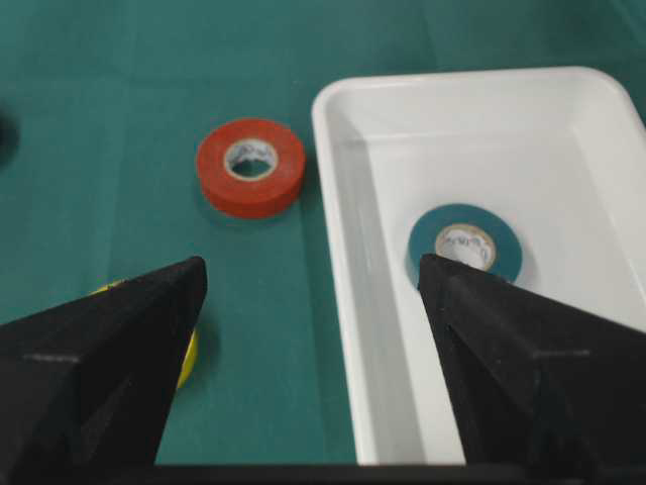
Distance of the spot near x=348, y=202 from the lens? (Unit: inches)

~17.0 in.

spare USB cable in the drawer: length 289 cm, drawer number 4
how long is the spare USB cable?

The spare USB cable is 289 cm long.

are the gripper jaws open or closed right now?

They're open, with a wide gap between them.

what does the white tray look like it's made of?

Smooth plastic, by the look of it

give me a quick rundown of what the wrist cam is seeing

The camera looks down on a green cloth-like surface with a white tray on the right and a red roll of tape to its left. A blue-green roll sits in the tray, and something yellow is partly hidden behind the left gripper finger. Two dark gripper fingers fill the lower corners.

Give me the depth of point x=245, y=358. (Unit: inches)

~15.4 in.

